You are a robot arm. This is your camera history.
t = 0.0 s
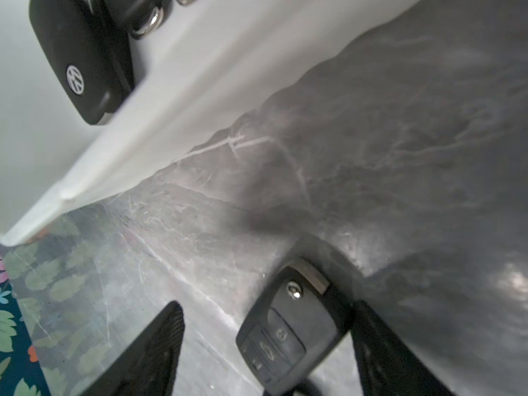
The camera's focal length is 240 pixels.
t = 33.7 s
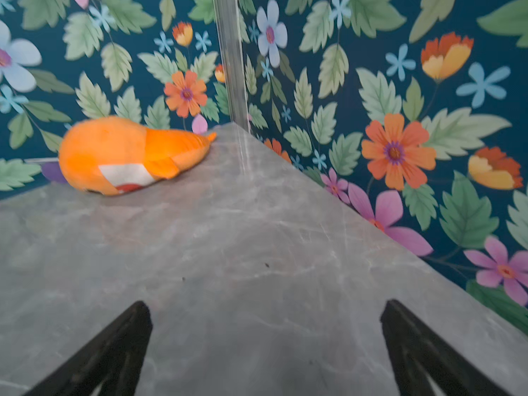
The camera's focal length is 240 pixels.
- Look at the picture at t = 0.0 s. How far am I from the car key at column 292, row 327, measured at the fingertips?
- About 1.3 centimetres.
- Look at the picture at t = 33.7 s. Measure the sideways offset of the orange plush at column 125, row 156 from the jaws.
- Left by 17.4 centimetres.
